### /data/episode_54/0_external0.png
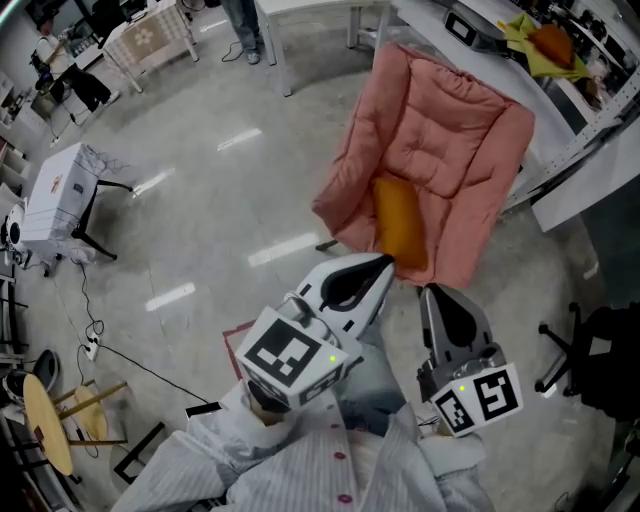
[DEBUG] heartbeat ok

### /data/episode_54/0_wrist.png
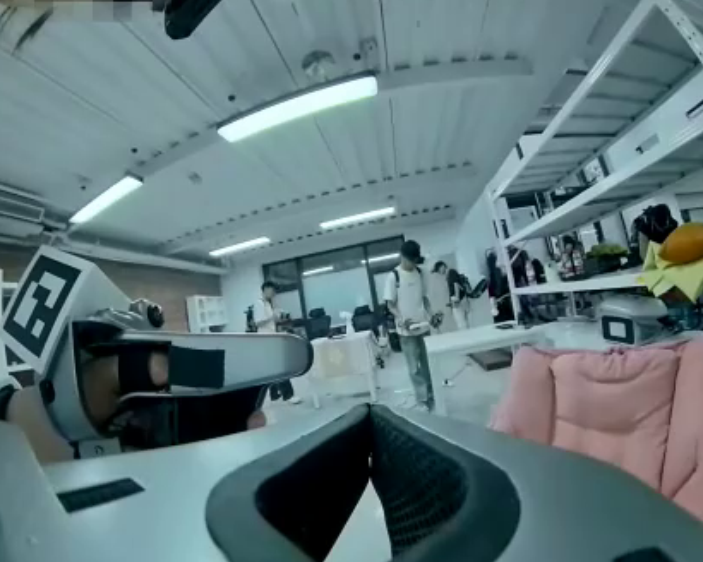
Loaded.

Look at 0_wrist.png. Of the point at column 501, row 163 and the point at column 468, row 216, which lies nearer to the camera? point at column 501, row 163
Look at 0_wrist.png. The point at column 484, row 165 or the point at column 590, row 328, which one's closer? point at column 590, row 328
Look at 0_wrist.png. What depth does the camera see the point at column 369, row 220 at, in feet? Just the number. 14.5
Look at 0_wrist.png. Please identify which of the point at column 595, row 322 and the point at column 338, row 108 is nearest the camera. point at column 595, row 322
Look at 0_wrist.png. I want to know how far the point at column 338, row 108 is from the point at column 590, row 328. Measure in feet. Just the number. 8.6
